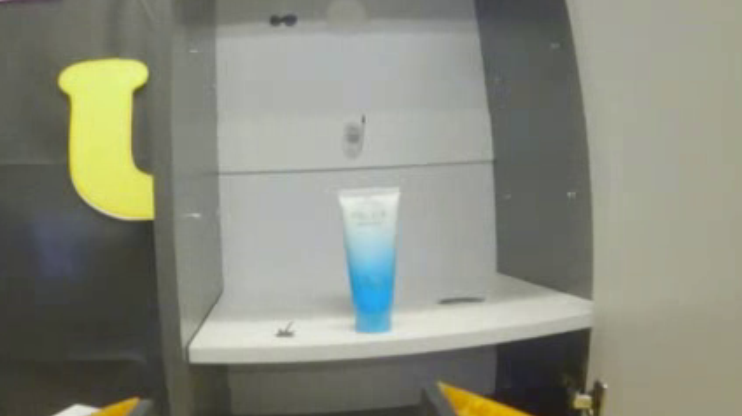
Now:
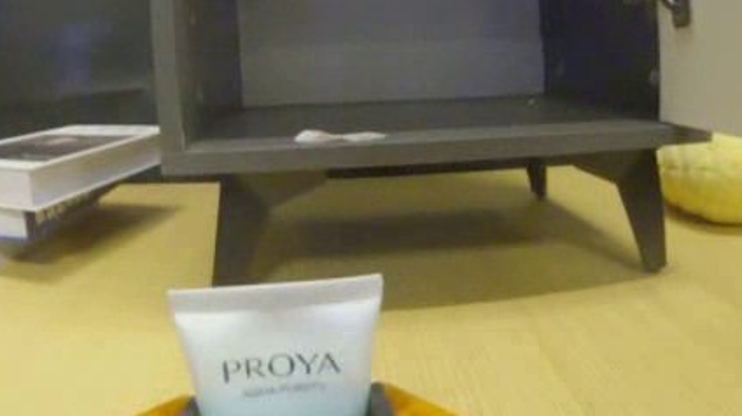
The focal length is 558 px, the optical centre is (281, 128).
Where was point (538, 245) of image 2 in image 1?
out of view
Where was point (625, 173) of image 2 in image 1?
out of view
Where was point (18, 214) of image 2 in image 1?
out of view
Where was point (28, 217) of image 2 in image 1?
out of view
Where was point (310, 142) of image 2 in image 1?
out of view
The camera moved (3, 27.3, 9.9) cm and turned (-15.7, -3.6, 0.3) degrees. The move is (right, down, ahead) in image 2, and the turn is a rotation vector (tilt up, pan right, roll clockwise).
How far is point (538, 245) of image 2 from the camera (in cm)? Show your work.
Same point in image 1: out of view, so can't triangulate
Estimated depth ≈ 47.9 cm
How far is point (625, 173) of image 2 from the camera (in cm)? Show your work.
Same point in image 1: out of view, so can't triangulate
Estimated depth ≈ 36.4 cm
